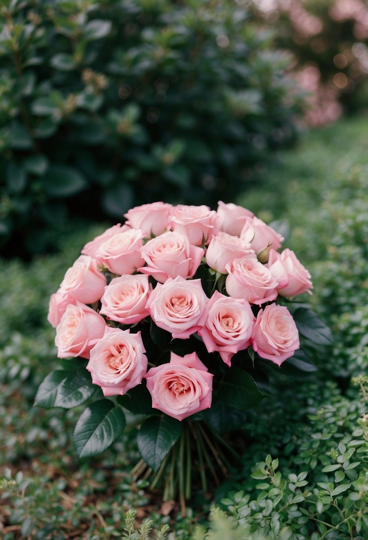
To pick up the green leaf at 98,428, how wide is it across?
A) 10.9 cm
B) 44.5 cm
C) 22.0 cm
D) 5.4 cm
D

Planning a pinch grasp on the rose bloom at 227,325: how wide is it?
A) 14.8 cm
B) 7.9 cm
B

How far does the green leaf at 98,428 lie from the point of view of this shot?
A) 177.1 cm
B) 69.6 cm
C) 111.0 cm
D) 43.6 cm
B

